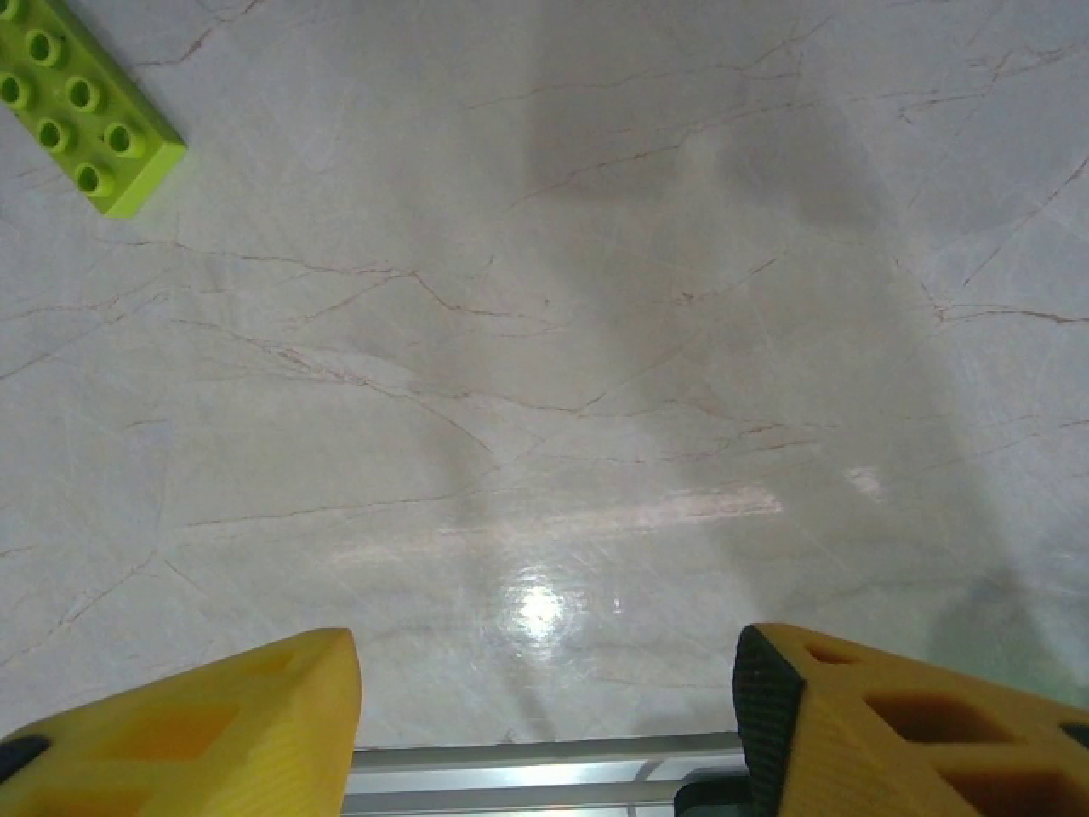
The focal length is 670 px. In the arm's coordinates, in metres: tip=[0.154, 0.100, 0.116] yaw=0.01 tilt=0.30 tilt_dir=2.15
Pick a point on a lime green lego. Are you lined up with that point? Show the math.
Lime green lego: pixel (89, 118)
Spot straight below the gripper: (605, 455)
Error right in the image ≈ -0.147 m
Error up in the image ≈ 0.098 m
Image right, in the arm's axes = (cos(yaw), sin(yaw)) = (cos(0.01), sin(0.01)) = (1.000, 0.010)
Image up, in the arm's axes = (-sin(yaw), cos(yaw)) = (-0.010, 1.000)
Move = error right × image right + error up × image up = -0.147 × (1.000, 0.010) + 0.098 × (-0.010, 1.000) = (-0.148, 0.097) m
Target = tip + move = (0.154, 0.100) + (-0.148, 0.097) = (0.006, 0.197) m
Length of the move = √((-0.148)² + 0.097²) = 0.177 m
Lined up (within 0.02 m)? 0.177 ≥ 0.02, so no
